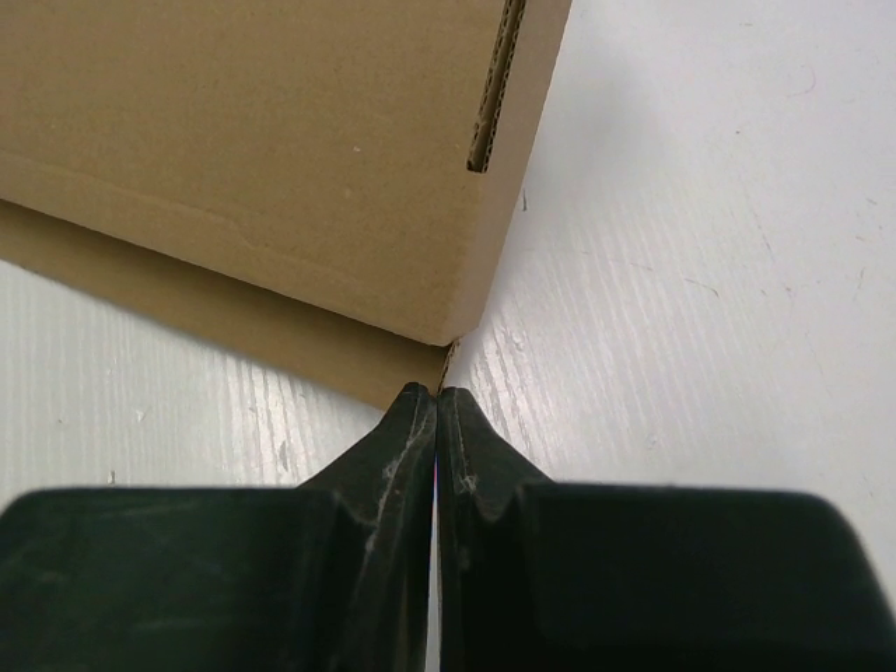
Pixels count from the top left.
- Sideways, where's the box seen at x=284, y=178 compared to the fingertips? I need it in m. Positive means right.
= -0.040
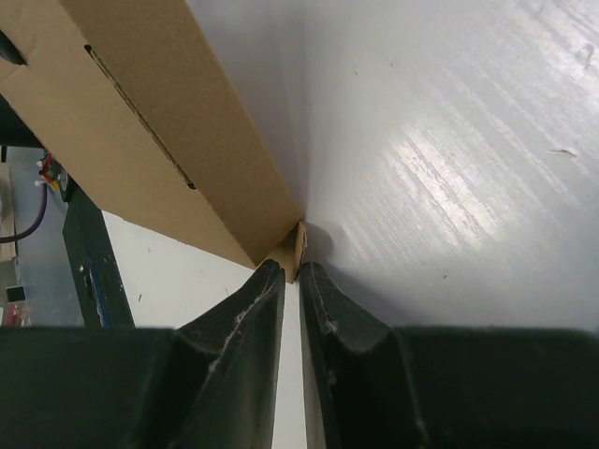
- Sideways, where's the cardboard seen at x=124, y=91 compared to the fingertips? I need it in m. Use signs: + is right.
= -0.048
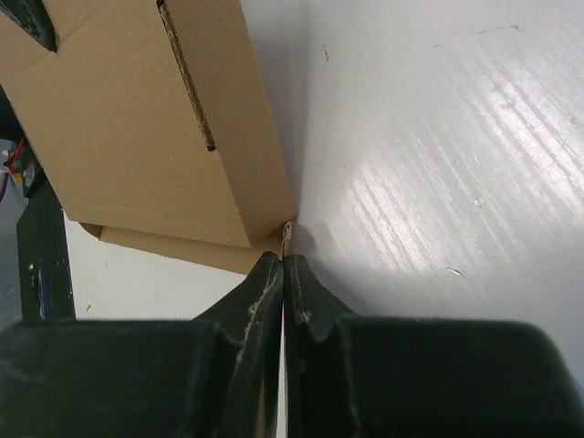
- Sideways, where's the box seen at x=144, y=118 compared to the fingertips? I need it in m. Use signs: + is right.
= -0.060
